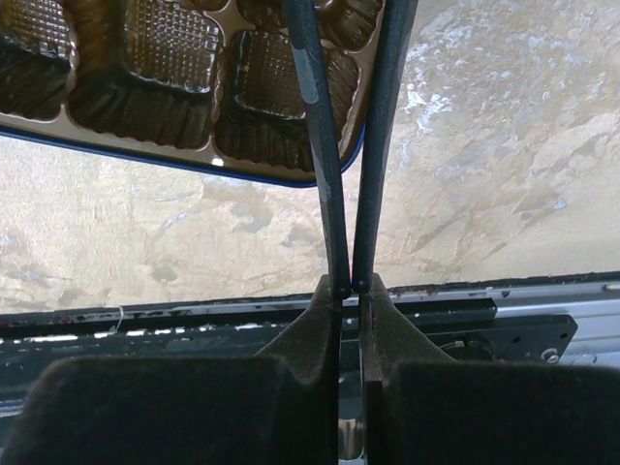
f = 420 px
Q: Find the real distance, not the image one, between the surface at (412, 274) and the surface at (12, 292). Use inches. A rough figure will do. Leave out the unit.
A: 9
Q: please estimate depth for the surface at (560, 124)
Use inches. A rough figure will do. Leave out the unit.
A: 8
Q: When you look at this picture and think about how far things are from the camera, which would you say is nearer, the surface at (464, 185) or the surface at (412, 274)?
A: surface at (464, 185)
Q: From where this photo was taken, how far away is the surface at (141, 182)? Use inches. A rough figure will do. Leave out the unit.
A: 9
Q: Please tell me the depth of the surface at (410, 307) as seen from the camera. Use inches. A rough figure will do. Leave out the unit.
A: 11
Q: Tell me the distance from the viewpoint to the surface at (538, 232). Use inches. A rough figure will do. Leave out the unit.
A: 10
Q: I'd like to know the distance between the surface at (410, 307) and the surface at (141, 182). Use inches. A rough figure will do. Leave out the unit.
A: 7
